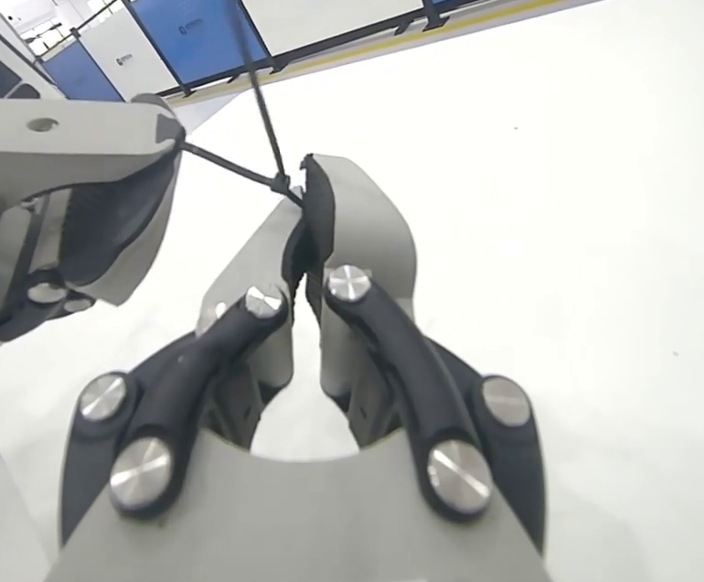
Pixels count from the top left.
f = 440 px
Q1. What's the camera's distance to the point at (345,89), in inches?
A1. 19.4 inches, roughly.

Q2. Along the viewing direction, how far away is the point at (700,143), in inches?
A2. The point at (700,143) sits about 9.2 inches away.

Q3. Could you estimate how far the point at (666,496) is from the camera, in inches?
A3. It's 6.1 inches away.

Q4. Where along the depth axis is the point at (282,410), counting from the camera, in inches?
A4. Close to 9.0 inches.

